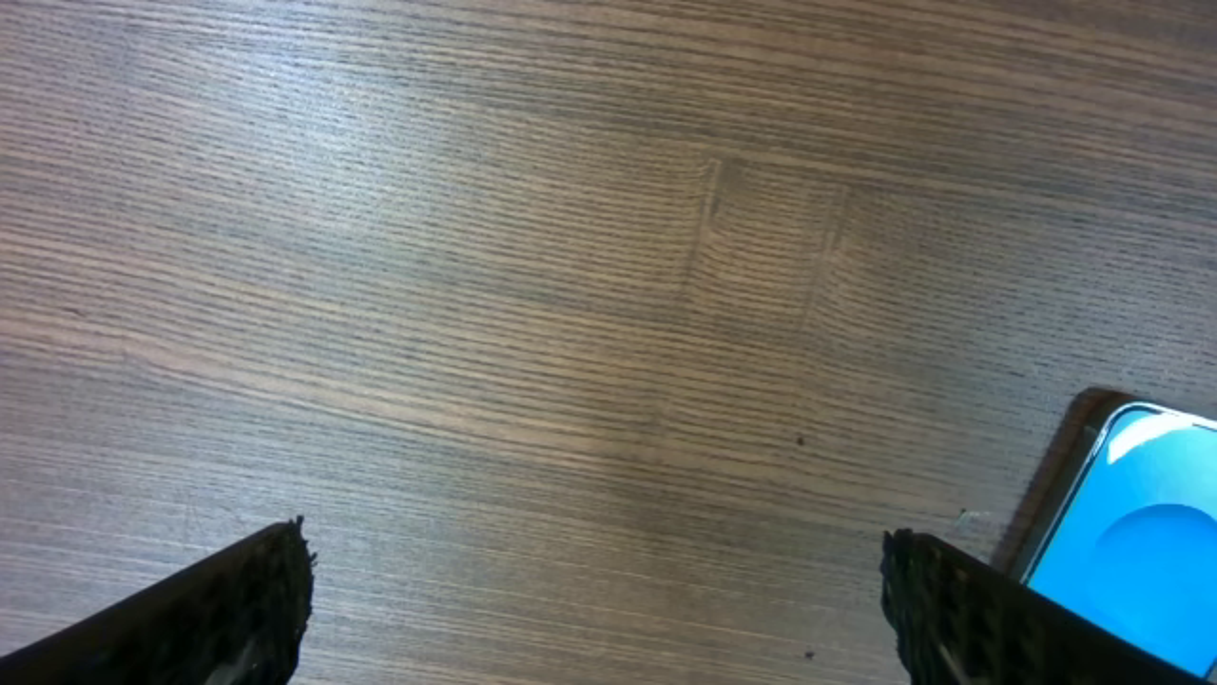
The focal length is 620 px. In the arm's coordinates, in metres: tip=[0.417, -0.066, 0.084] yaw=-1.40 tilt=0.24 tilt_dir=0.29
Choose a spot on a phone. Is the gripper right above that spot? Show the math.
Phone: at (1122, 550)
Where the gripper would land: (615, 387)
Gap right in the image ≈ 0.158 m
Gap up in the image ≈ -0.048 m
Image right, in the arm's axes = (cos(yaw), sin(yaw)) = (cos(-1.40), sin(-1.40)) = (0.170, -0.985)
Image up, in the arm's axes = (-sin(yaw), cos(yaw)) = (0.985, 0.170)
Move = gap right * image right + gap up * image up = 0.158 * (0.170, -0.985) + (-0.048) * (0.985, 0.170) = (-0.020, -0.164) m
Goal = tip + move = (0.417, -0.066) + (-0.020, -0.164) = (0.397, -0.230) m
Length of the move = sqrt((-0.020)^2 + (-0.164)^2) = 0.165 m
Lined up (within 0.02 m)? 0.165 >= 0.02, so no
